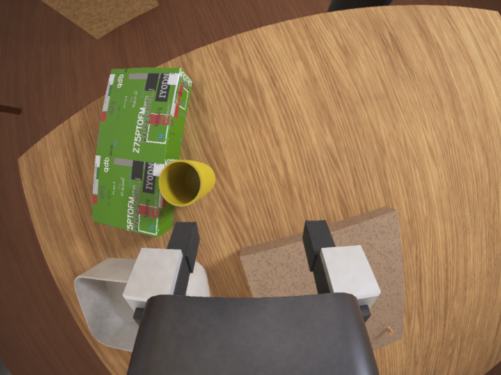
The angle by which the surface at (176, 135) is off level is 90 deg.
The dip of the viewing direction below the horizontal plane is 84 deg.
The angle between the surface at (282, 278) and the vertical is 90 deg.
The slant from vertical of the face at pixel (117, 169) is 90 deg.
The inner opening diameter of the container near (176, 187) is 1.4 inches.
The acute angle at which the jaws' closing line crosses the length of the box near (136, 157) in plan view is 81 deg.
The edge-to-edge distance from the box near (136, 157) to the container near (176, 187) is 0.3 inches.
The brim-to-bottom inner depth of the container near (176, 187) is 2.5 inches.
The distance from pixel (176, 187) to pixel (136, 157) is 2.0 inches.
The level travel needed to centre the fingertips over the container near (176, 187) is 2.6 inches.
